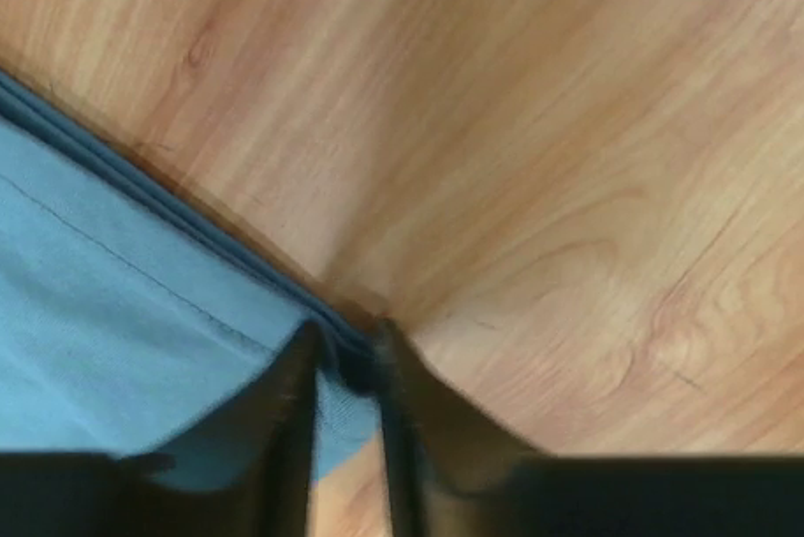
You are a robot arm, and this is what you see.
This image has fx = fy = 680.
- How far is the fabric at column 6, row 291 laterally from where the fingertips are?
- The sideways correction needed to align the end effector with the fabric at column 6, row 291 is 85 mm left.
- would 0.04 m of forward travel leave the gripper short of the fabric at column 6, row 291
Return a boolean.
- false
